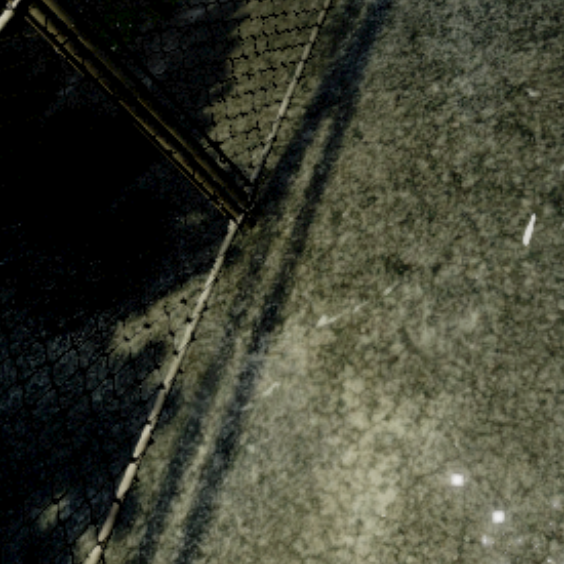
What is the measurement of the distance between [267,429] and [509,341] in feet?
3.30

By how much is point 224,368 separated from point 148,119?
111cm

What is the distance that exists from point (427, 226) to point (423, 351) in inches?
22.4

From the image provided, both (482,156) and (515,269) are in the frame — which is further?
(482,156)

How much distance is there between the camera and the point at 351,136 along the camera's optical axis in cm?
331

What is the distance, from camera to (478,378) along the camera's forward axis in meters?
2.39

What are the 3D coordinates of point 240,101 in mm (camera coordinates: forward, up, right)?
(3933, 1103, -241)

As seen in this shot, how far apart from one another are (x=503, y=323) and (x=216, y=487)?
1.26 m

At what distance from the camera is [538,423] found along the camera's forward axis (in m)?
2.26

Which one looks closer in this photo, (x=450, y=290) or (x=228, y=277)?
(x=450, y=290)

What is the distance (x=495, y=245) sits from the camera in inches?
102

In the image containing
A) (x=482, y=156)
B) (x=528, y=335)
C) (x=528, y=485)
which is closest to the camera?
(x=528, y=485)

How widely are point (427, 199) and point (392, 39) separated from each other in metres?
1.20

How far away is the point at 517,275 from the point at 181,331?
158cm

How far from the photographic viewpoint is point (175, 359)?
9.91 ft

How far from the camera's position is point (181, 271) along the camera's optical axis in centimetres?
345

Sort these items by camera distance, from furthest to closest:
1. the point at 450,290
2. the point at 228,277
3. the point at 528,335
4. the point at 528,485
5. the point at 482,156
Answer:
the point at 228,277, the point at 482,156, the point at 450,290, the point at 528,335, the point at 528,485

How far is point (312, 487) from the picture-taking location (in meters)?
2.55

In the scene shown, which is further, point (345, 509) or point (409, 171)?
point (409, 171)

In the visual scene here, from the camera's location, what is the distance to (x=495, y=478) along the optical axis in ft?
7.33

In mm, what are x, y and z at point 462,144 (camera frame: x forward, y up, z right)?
(2919, 639, 845)

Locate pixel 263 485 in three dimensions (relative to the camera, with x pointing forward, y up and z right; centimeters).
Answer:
(266, -73, -4)

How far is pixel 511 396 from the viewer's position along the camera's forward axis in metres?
2.33
